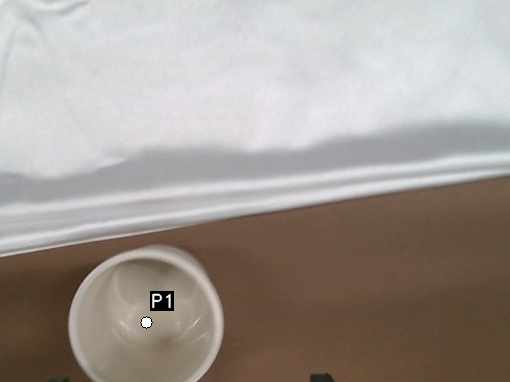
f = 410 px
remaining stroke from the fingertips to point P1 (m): 0.160
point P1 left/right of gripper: left
